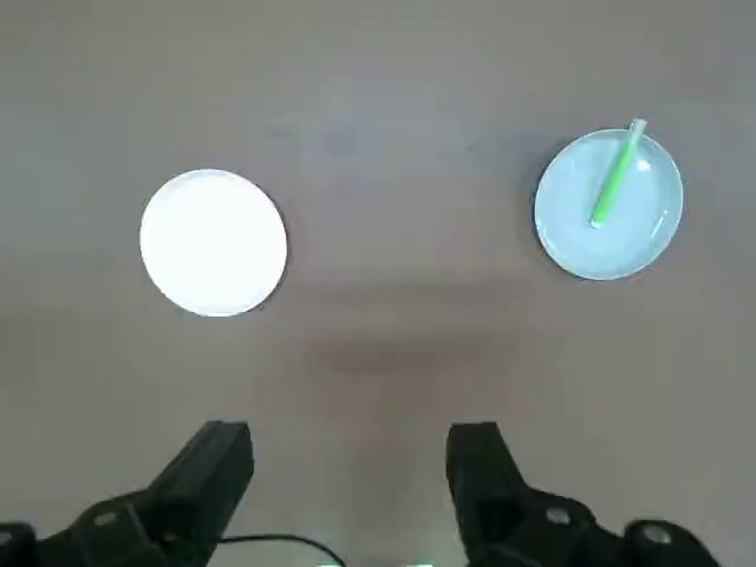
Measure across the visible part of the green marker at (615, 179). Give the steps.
True size: about 13.3 cm
Edge pixels: (595, 227), (641, 119)
Size in pixels = sqrt((641 - 595)^2 + (227 - 119)^2) = 117 px
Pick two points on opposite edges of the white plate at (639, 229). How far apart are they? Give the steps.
True size: about 18.3 cm
Edge pixels: (535, 204), (682, 204)
Size in pixels = 682 - 535 = 147 px
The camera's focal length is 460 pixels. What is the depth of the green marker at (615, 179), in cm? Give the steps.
Distance = focal length * true size / size in pixels = 460 * 13.3 / 117 = 52.3 cm
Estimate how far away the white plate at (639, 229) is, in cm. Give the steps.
Distance = focal length * true size / size in pixels = 460 * 18.3 / 147 = 57.3 cm
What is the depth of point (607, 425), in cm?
63.3
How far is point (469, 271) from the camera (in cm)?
59.4
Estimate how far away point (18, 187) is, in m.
0.57
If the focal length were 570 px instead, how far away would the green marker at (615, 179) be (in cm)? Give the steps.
Distance = focal length * true size / size in pixels = 570 * 13.3 / 117 = 64.8 cm
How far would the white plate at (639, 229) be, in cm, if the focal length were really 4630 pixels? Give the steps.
Distance = focal length * true size / size in pixels = 4630 * 18.3 / 147 = 576.4 cm
